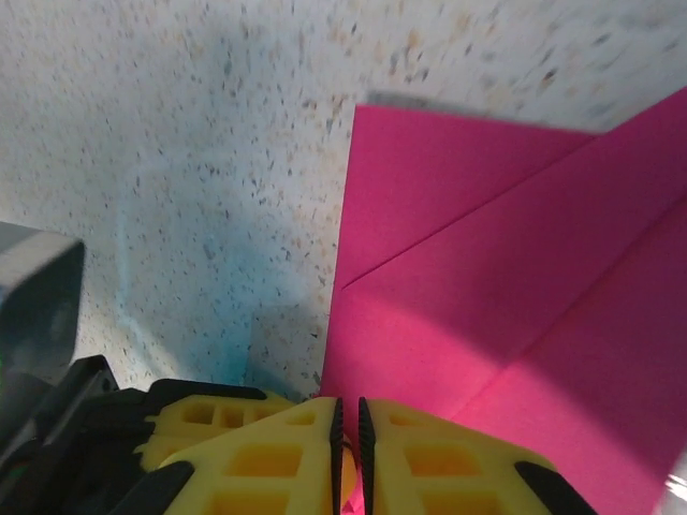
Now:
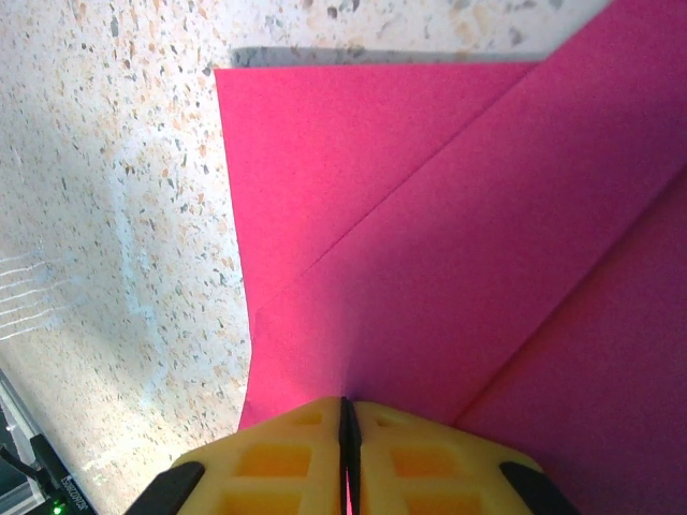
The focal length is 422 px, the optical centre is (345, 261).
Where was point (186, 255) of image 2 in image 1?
[256, 238]
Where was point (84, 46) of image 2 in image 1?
[193, 77]
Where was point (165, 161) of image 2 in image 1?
[253, 165]
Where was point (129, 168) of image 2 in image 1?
[214, 170]
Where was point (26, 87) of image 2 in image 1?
[119, 102]
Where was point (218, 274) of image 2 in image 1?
[285, 251]
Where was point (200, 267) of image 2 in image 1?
[268, 247]
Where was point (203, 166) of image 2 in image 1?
[288, 170]
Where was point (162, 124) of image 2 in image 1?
[256, 139]
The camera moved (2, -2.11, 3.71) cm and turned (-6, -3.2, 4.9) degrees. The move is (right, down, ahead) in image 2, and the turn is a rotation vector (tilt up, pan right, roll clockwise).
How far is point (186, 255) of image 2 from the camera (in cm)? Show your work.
Match in image 1: (256, 238)
Lens distortion: small
Corrected for the turn = (256, 238) rotated by (6, 3.2, -4.9) degrees = (276, 200)
Shift in x = 276 - 186 = 90 px
Pixels from centre = 276 - 345 = -69 px
Depth = (focal length * move right - pixels from centre * move ahead) / shift = (422 * 2 - (-69) * 3.71) / 90 = (844 - (-255.99)) / 90 = 1099.99 / 90 = 12.2 cm
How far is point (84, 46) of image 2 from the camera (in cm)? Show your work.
Match in image 1: (193, 77)
Lens distortion: small
Corrected for the turn = (193, 77) rotated by (6, 3.2, -4.9) degrees = (195, 40)
Shift in x = 195 - 84 = 111 px
Pixels from centre = 195 - 345 = -150 px
Depth = (focal length * move right - pixels from centre * move ahead) / shift = (422 * 2 - (-150) * 3.71) / 111 = (844 - (-556.5)) / 111 = 1400.5 / 111 = 12.6 cm
